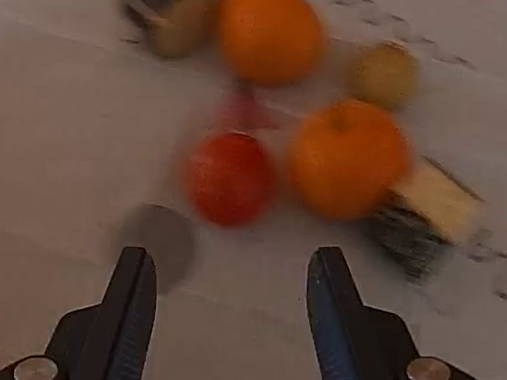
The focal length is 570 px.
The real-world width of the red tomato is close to 2.8 centimetres.
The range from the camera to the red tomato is 17.7 centimetres.
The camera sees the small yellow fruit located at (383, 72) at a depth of 20.4 centimetres.
